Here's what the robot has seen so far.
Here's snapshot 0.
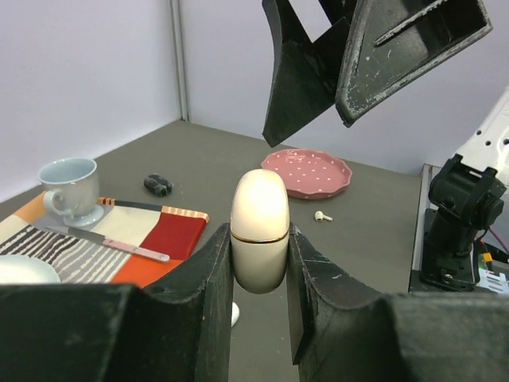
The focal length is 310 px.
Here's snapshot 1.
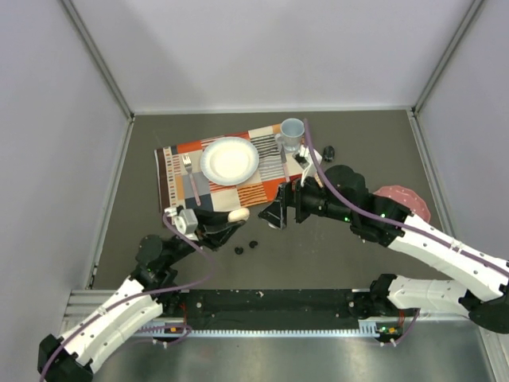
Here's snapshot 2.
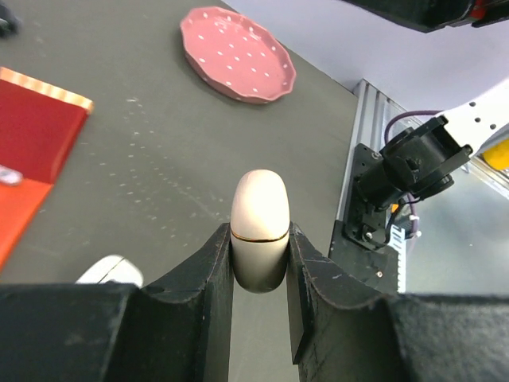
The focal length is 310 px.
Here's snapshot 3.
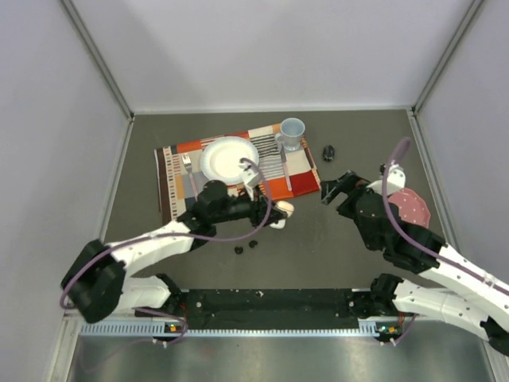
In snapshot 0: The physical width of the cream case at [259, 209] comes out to 21mm.
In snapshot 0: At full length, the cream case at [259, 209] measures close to 50mm.
